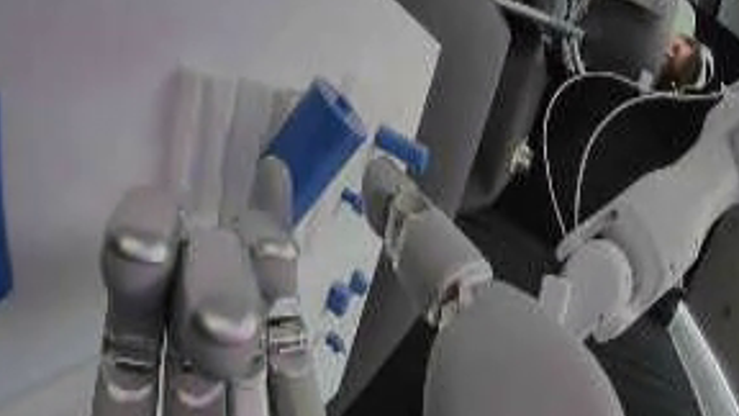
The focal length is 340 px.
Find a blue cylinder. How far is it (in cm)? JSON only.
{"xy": [322, 132], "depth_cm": 14.6}
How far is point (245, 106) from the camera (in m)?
0.151
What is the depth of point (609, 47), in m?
0.914
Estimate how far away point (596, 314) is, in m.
0.298
